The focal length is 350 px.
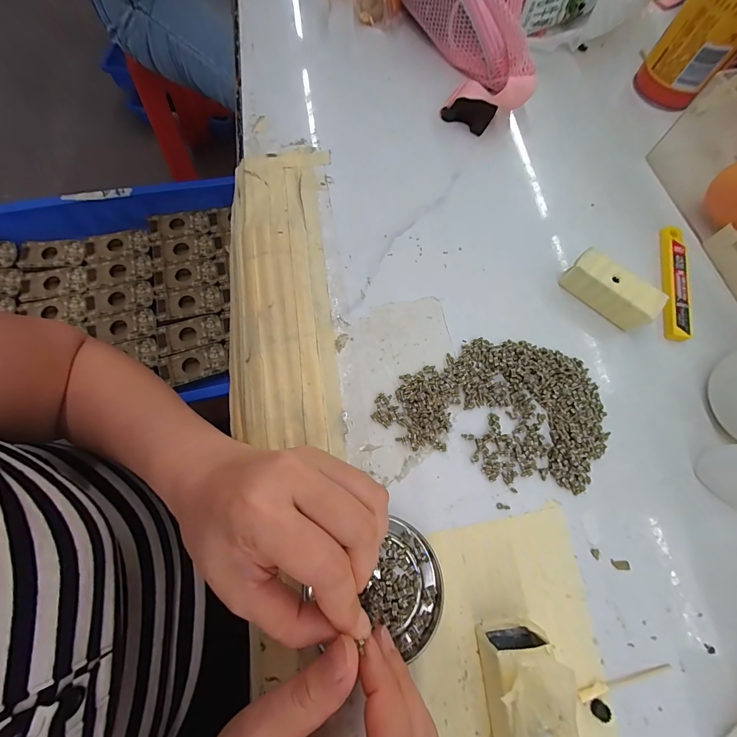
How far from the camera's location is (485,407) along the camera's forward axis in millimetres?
246

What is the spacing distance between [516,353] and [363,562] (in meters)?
0.177

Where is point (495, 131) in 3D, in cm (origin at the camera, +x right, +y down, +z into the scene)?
(11.9, -22.3, 32.9)

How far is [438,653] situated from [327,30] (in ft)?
1.855

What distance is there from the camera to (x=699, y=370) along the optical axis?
26.4cm

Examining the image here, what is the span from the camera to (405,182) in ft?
1.034

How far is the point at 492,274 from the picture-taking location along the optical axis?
0.929 feet

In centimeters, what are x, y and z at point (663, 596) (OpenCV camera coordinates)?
(18.3, 14.1, 21.7)

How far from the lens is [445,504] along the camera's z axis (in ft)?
0.749

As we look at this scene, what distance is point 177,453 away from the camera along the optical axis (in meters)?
0.210

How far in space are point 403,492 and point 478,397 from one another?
0.083 meters

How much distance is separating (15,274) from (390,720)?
0.760m

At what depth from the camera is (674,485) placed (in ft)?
0.780

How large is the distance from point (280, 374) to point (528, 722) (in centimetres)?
22.7

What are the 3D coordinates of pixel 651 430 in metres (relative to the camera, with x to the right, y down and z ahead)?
(0.204, 0.044, 0.253)

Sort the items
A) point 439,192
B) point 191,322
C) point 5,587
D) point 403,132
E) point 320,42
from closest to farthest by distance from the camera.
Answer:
point 5,587
point 439,192
point 403,132
point 320,42
point 191,322

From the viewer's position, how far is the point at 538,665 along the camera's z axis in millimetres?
170

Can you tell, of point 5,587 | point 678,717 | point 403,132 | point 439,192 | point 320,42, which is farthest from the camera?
point 320,42

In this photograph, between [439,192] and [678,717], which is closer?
[678,717]

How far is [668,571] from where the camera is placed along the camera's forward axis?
0.727ft

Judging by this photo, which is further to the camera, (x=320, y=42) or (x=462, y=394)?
(x=320, y=42)

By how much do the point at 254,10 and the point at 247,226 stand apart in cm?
27.5

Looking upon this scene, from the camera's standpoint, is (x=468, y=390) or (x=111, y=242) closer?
(x=468, y=390)
